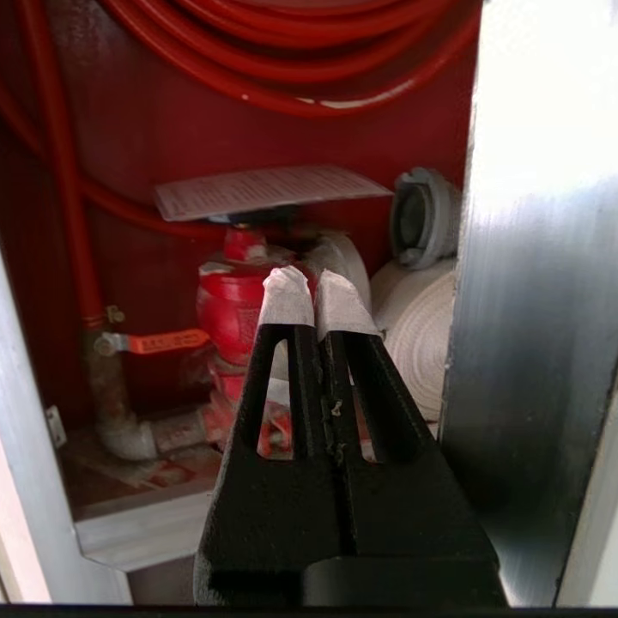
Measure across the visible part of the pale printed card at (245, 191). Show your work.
Physical size ~ 20.2 cm
Opposite edges: (156, 202), (365, 177)
Size in the image = sqrt((365 - 156)**2 + (202 - 177)**2) = 210 px
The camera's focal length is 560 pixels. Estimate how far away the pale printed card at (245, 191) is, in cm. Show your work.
Depth = focal length * physical size / size in the image = 560 * 20.2 / 210 = 53.9 cm
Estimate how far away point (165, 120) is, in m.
0.561
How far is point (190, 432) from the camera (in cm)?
60.0
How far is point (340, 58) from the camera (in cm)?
51.8
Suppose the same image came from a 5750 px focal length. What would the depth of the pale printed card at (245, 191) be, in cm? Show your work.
Depth = focal length * physical size / size in the image = 5750 * 20.2 / 210 = 553.1 cm
